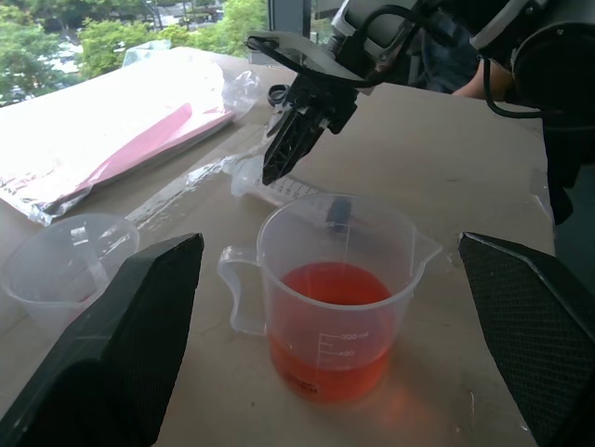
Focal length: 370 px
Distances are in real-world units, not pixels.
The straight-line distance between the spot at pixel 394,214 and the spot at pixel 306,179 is 211 mm.
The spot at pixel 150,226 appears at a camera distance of 353 mm.
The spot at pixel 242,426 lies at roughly 216 mm from the camera.
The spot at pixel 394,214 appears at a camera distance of 216 mm.
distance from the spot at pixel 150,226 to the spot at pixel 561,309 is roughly 345 mm
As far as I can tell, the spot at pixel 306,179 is 417 mm from the camera.
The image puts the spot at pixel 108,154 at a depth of 428 mm.
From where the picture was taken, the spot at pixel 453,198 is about 389 mm away.
